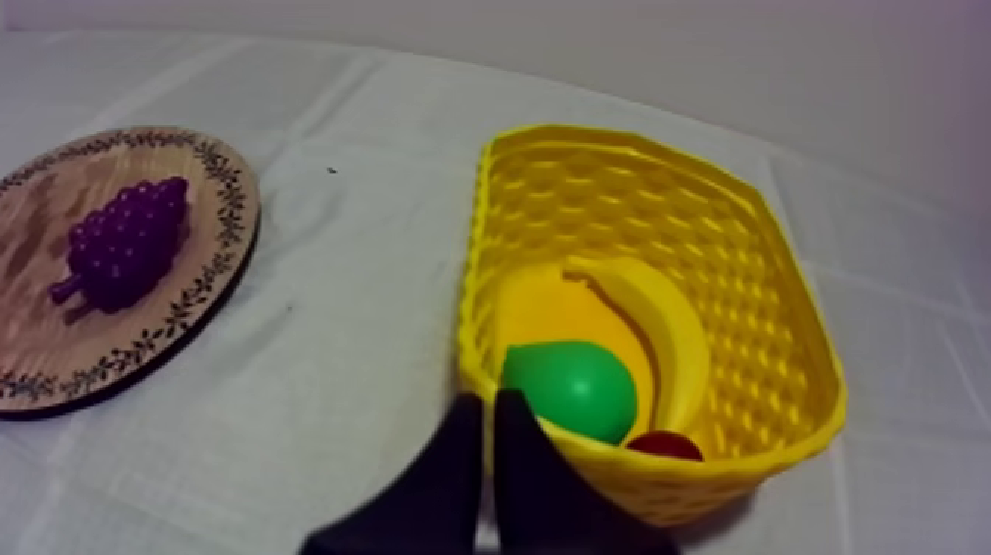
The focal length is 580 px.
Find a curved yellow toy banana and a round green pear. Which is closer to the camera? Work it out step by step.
Curved yellow toy banana: at (658, 318), depth ≈ 35.5 cm
Round green pear: at (572, 387), depth ≈ 26.8 cm
Compare the depths: 26.8 < 35.5
Closer to the camera: round green pear
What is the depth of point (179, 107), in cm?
48.4
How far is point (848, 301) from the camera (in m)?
0.437
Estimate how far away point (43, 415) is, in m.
0.246
